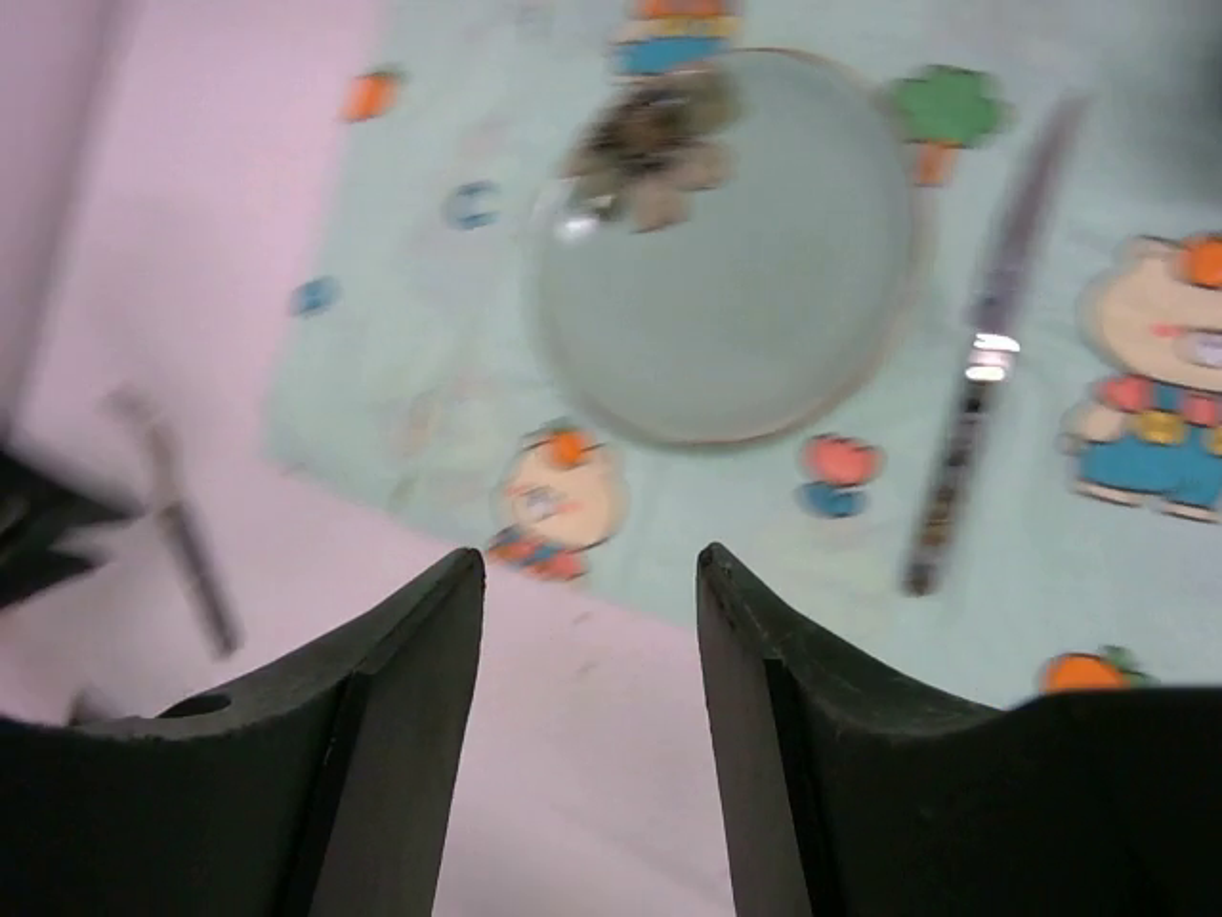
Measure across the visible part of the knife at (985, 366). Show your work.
Physical size ≈ 22.3 cm
Edges: (925, 593), (1054, 112)
Size in the image = √((1054 - 925)² + (593 - 112)²) = 498 px
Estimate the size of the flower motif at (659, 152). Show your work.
Physical size ≈ 9.1 cm
Edges: (598, 211), (728, 87)
Size in the image = √((728 - 598)² + (211 - 87)²) = 180 px
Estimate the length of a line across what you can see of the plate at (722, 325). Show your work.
Physical size ≈ 20.6 cm
Edges: (567, 389), (897, 138)
Size in the image = √((897 - 567)² + (389 - 138)²) = 415 px
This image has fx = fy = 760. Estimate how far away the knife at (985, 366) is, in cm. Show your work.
Distance = focal length · physical size / size in the image = 760 · 22.3 / 498 = 34.0 cm
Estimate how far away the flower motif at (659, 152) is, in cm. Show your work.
Distance = focal length · physical size / size in the image = 760 · 9.1 / 180 = 38.4 cm
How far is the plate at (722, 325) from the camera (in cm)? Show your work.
Distance = focal length · physical size / size in the image = 760 · 20.6 / 415 = 37.7 cm
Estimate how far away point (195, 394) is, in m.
0.53
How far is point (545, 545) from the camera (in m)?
0.42
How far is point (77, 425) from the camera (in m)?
0.58
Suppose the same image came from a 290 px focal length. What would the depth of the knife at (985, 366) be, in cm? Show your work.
Distance = focal length · physical size / size in the image = 290 · 22.3 / 498 = 13.0 cm
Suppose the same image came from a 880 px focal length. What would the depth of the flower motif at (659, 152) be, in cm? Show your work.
Distance = focal length · physical size / size in the image = 880 · 9.1 / 180 = 44.5 cm
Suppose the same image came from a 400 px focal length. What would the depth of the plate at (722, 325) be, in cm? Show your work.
Distance = focal length · physical size / size in the image = 400 · 20.6 / 415 = 19.9 cm
